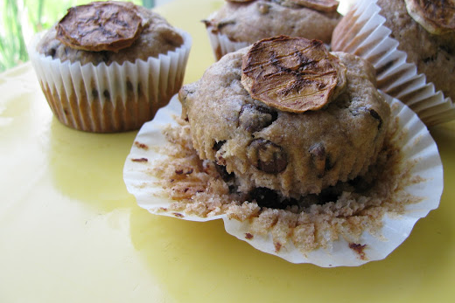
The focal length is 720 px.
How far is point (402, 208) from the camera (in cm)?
24.0
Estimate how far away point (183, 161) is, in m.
0.26
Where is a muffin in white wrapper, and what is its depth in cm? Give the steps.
Pixel: (304, 225)
Edges: (123, 178), (436, 204)
Size in the image = sqrt((436 - 123)^2 + (204 - 178)^2) = 314 px
True size: about 10.5 cm
Distance = focal length * true size / size in the image = 720 * 10.5 / 314 = 24.1 cm
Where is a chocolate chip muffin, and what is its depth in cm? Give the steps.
Pixel: (287, 116)
Edges: (182, 113), (388, 118)
Size in the image = sqrt((388 - 182)^2 + (118 - 113)^2) = 206 px
True size: about 6.9 cm
Distance = focal length * true size / size in the image = 720 * 6.9 / 206 = 24.1 cm
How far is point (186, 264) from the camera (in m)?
0.23
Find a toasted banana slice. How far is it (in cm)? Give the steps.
Pixel: (292, 73)
Edges: (242, 66), (346, 81)
Size in the image = sqrt((346 - 242)^2 + (81 - 66)^2) = 105 px
True size: about 3.5 cm
Distance = focal length * true size / size in the image = 720 * 3.5 / 105 = 24.0 cm
